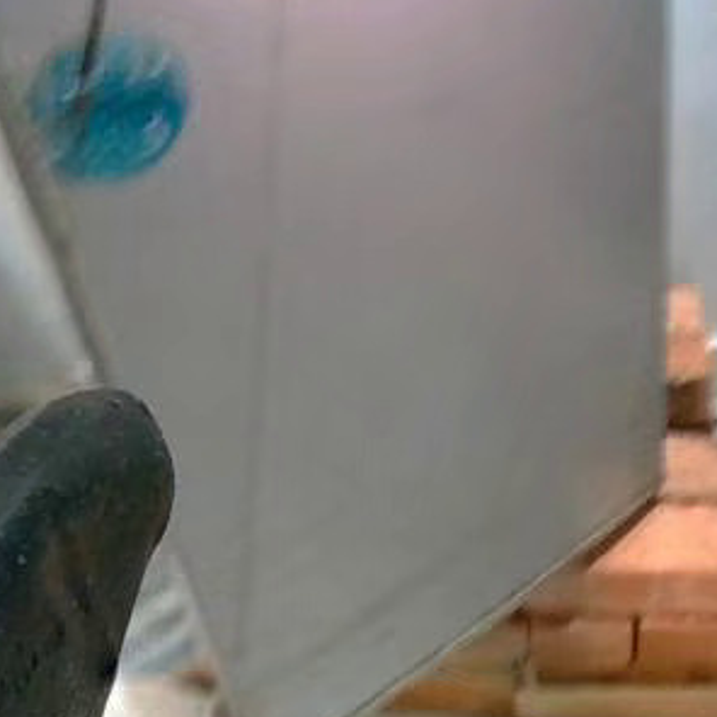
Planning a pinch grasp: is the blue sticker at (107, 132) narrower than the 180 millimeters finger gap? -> yes
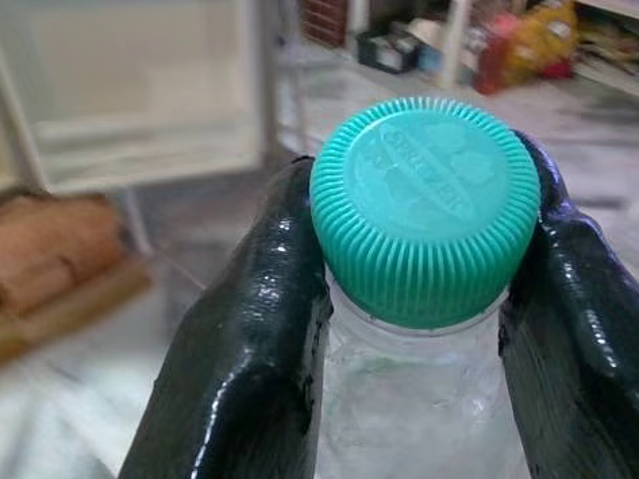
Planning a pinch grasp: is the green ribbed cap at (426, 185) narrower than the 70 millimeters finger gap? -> yes
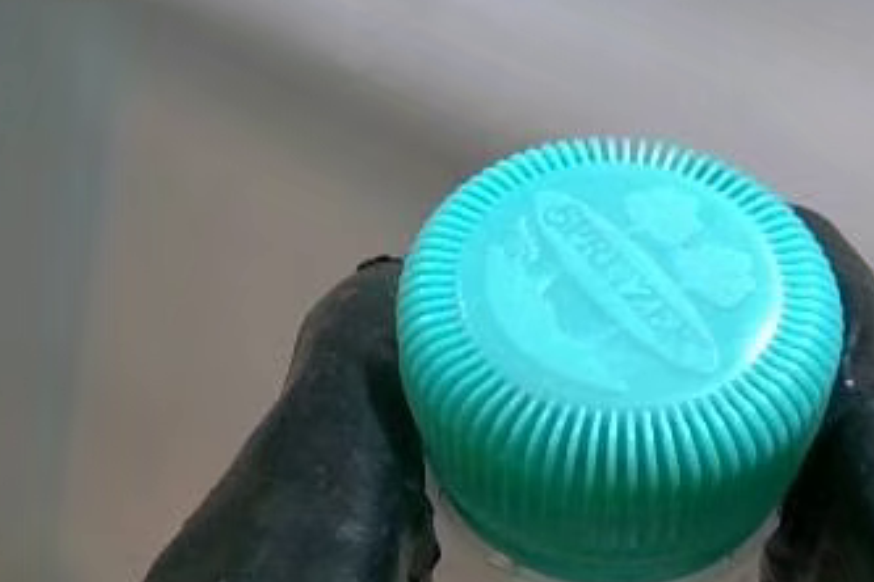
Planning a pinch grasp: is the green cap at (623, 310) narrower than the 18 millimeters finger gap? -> no
